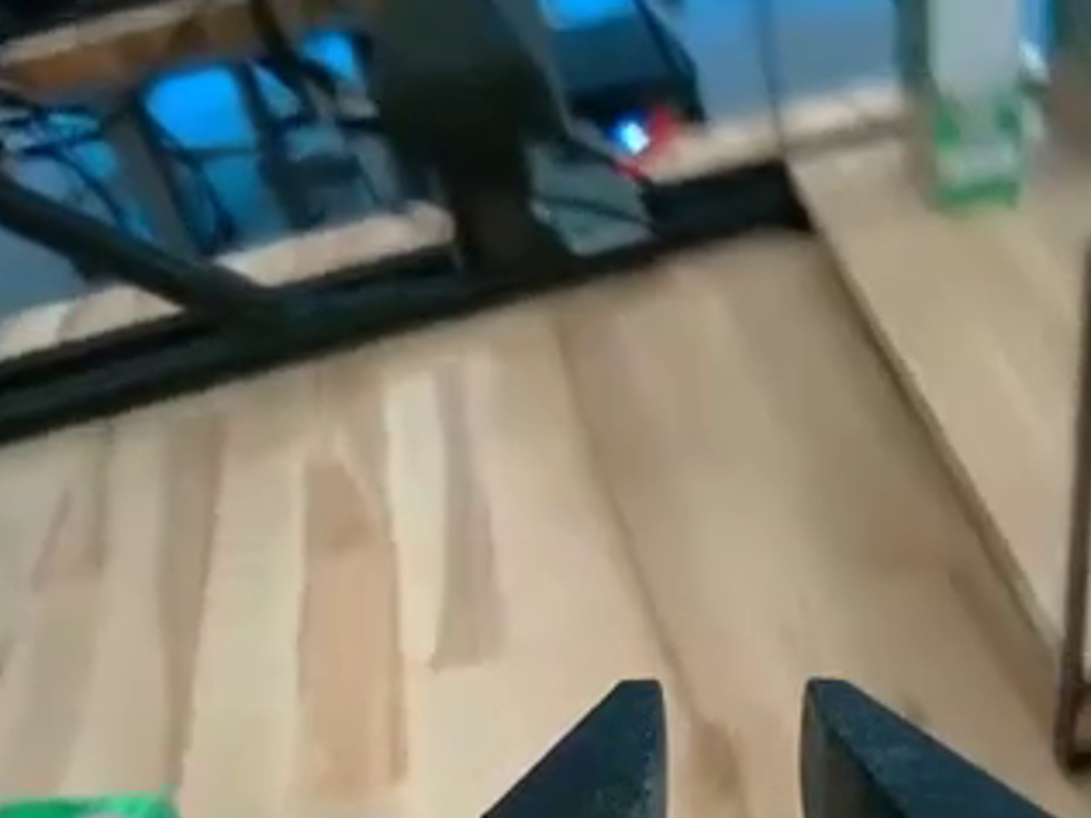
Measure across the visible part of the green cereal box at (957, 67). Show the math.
Physical size ≈ 5.5 cm
Opposite edges: (903, 72), (1024, 63)
Size in the image = √((1024 − 903)² + (72 − 63)²) = 121 px
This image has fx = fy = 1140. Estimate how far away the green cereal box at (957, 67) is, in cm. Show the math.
Distance from the camera = focal length × physical size / size in the image = 1140 × 5.5 / 121 = 51.8 cm
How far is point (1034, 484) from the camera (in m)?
0.39
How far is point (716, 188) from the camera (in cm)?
68.9
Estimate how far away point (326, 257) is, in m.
0.72
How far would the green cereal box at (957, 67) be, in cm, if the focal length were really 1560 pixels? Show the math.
Distance from the camera = focal length × physical size / size in the image = 1560 × 5.5 / 121 = 70.9 cm
